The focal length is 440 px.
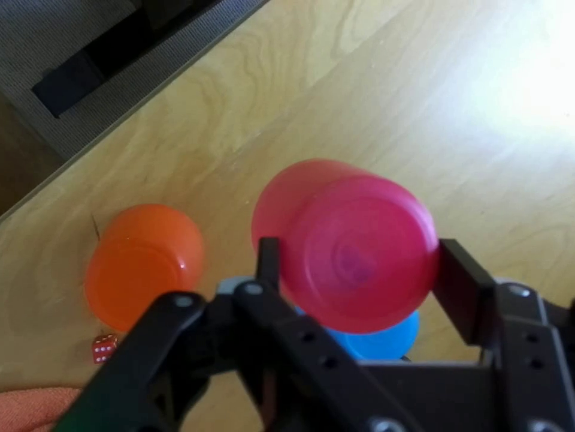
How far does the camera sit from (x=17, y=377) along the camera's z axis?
12.44 inches

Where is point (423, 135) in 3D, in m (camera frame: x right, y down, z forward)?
(0.108, -0.064, 0.352)

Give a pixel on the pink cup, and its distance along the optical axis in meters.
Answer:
(356,222), 0.154 meters

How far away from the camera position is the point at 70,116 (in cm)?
97.6

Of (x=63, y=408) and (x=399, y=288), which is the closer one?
(x=399, y=288)

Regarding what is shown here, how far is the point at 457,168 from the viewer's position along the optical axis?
36.1 centimetres

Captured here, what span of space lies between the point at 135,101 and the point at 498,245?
86.4 centimetres

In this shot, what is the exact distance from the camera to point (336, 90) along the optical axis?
1.093ft

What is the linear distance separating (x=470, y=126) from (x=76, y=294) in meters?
0.330

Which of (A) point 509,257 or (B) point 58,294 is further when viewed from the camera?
(A) point 509,257

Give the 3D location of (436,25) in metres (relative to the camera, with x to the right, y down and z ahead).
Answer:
(0.114, -0.146, 0.341)

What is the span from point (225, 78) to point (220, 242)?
120 mm

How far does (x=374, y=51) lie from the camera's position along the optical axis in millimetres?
334

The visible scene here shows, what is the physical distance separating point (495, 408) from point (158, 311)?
3.03 inches

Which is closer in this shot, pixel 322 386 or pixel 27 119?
pixel 322 386

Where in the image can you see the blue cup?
(383, 341)

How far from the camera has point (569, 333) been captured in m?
0.116

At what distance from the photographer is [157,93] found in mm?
309

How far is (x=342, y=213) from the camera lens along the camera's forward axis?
0.154 metres
